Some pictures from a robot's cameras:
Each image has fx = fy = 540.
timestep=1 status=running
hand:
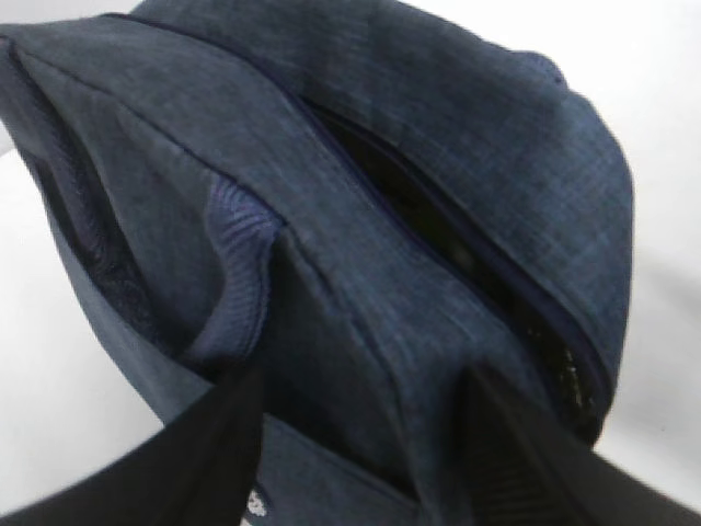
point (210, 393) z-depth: 10 centimeters
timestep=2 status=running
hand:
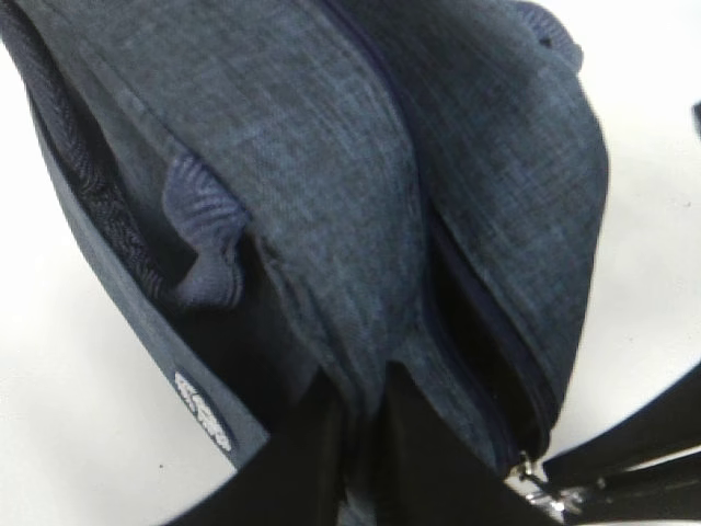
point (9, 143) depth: 38 centimeters
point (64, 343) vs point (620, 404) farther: point (64, 343)
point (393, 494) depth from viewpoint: 7 centimeters
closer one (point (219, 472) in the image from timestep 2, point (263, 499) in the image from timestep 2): point (263, 499) in the image from timestep 2
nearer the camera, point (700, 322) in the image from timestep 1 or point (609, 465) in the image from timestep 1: point (609, 465) in the image from timestep 1
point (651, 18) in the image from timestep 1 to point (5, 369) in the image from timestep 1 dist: 52 centimeters
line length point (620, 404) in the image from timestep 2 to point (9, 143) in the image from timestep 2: 41 centimeters
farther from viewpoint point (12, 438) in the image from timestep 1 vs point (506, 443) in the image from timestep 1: point (12, 438) in the image from timestep 1
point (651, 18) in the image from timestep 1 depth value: 43 centimeters
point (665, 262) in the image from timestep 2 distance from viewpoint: 29 centimeters
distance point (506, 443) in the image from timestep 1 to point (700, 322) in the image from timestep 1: 25 centimeters
